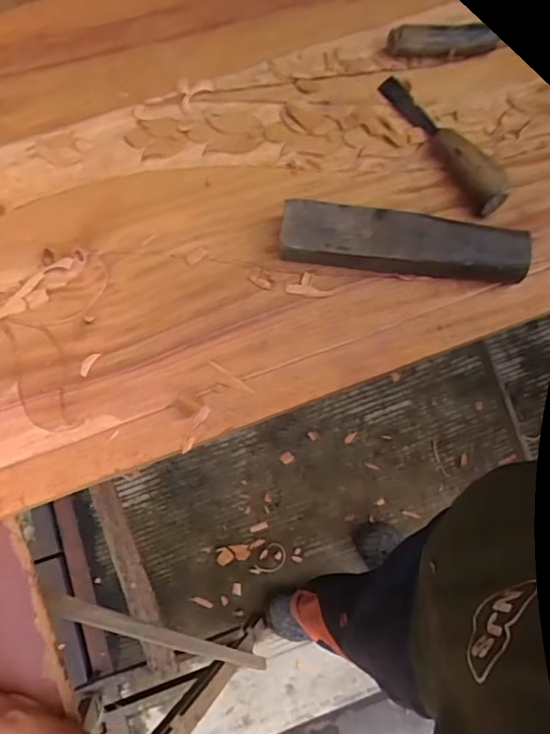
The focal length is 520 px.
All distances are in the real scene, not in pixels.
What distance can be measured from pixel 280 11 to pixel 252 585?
123.4cm

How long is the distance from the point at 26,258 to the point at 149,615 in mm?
896

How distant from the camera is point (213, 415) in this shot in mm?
537

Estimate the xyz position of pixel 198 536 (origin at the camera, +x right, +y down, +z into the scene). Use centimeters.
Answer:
(-20.4, 45.3, 138.7)

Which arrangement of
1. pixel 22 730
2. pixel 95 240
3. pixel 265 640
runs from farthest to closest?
pixel 265 640, pixel 95 240, pixel 22 730

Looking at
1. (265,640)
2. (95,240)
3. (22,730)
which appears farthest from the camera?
(265,640)

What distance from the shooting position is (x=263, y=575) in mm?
1357

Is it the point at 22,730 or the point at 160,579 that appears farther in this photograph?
the point at 160,579

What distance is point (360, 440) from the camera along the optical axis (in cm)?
141.9

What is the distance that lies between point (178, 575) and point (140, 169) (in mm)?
1087

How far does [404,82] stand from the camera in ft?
2.002

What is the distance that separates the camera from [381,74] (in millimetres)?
614

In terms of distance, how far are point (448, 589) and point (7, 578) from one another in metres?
0.445

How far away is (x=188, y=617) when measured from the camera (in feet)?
4.406

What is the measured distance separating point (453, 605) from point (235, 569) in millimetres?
1051

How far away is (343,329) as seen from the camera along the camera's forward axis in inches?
21.97

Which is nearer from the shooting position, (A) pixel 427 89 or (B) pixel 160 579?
(A) pixel 427 89

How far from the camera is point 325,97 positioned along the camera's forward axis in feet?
2.015

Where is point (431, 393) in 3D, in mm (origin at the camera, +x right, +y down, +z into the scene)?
(430, 72, 1426)

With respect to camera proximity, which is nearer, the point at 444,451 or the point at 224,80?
the point at 224,80

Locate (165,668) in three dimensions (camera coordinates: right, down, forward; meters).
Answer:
(-0.238, 0.652, 1.126)

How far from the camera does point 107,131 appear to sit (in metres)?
0.606

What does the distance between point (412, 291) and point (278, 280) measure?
0.146 metres
